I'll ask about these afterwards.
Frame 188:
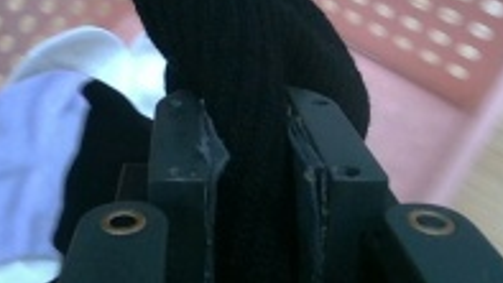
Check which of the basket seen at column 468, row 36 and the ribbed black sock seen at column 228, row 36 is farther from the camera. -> the basket
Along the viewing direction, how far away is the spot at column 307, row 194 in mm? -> 83 mm
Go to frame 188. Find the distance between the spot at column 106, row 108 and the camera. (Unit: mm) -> 256 mm
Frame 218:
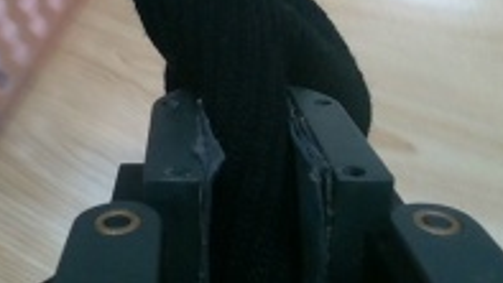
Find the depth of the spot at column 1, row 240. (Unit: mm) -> 210 mm
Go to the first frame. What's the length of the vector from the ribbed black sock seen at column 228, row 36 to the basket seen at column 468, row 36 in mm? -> 200 mm
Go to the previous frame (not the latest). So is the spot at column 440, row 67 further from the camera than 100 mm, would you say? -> yes
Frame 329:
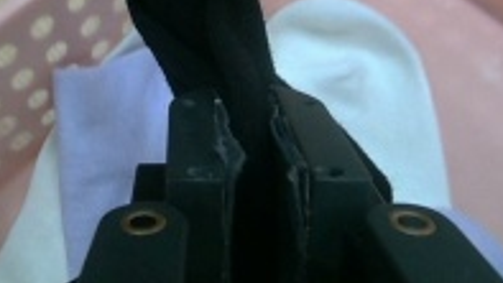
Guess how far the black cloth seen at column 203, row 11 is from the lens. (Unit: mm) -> 107 mm
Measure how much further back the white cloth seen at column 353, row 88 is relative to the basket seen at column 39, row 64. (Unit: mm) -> 52 mm
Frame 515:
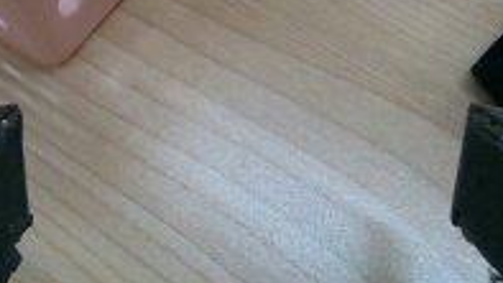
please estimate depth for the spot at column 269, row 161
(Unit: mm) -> 146 mm
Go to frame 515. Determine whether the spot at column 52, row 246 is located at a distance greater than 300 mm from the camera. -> no
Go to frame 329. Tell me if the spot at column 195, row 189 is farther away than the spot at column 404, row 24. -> no
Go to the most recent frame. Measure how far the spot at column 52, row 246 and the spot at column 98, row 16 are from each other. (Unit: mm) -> 65 mm
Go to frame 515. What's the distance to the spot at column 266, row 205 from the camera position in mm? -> 142 mm
